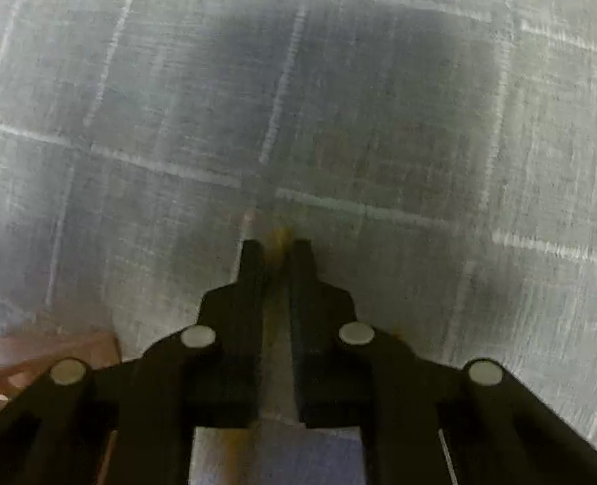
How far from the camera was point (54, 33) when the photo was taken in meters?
0.14

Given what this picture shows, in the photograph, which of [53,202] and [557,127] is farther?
[53,202]

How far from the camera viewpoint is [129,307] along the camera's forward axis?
13.8cm

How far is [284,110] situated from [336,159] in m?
0.02

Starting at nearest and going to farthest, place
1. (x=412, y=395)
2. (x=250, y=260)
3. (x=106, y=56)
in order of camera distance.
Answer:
(x=412, y=395)
(x=250, y=260)
(x=106, y=56)

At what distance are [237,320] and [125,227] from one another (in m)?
0.07

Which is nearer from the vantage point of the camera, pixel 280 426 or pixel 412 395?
pixel 412 395

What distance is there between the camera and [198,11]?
129 millimetres

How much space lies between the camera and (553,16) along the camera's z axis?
111mm

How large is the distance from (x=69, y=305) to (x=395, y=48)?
14.8 centimetres

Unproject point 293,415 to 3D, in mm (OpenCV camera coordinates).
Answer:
(-1, 58, 131)

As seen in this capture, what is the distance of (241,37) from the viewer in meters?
0.13

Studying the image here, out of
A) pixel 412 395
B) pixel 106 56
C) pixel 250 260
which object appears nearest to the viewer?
pixel 412 395

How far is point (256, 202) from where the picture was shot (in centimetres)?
12.9

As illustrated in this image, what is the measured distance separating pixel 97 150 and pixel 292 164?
7.2 cm

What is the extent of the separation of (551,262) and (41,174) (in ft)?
0.61

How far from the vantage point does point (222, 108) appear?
12.9cm

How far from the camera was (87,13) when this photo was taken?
0.14 m

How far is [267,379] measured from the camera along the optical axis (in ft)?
0.43

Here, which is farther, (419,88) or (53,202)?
(53,202)

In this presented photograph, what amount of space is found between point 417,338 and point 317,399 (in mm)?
59

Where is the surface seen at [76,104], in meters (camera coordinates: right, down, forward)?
(-0.085, -0.050, 0.137)

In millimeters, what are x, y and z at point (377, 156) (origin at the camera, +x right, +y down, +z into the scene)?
(24, -25, 123)
